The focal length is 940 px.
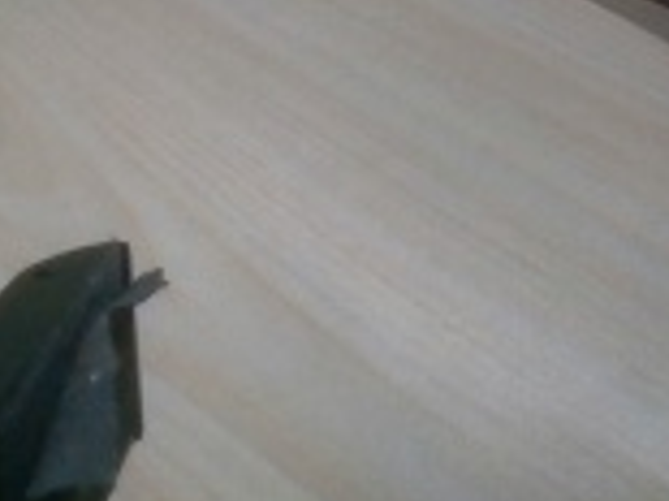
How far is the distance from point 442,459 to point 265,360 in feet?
0.10

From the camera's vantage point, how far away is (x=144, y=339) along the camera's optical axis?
153 mm

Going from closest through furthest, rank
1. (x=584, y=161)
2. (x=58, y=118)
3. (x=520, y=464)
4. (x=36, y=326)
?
(x=36, y=326)
(x=520, y=464)
(x=584, y=161)
(x=58, y=118)

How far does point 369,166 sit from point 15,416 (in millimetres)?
103

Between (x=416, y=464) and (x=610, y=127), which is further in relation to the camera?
(x=610, y=127)

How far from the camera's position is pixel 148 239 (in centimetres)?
16.3

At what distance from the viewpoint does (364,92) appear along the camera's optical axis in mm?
171

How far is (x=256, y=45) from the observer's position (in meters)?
0.18

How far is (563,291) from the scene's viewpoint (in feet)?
0.48

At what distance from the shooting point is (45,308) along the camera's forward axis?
82mm

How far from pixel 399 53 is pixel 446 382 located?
0.07 meters

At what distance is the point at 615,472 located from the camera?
132 mm

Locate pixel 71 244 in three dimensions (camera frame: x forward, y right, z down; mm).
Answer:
(164, -46, -1)

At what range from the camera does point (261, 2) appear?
186 mm

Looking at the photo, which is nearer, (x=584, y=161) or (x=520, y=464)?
(x=520, y=464)

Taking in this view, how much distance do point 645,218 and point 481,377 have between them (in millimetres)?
38

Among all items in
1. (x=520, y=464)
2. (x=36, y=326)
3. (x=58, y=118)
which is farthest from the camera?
(x=58, y=118)

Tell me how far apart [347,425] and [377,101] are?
61 mm

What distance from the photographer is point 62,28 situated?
0.625ft

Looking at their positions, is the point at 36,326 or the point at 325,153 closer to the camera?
the point at 36,326

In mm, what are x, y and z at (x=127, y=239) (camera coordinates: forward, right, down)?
(163, -36, -2)

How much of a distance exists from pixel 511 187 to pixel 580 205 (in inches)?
0.46

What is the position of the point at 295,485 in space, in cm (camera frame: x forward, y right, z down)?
(13.8, -0.6, 3.4)
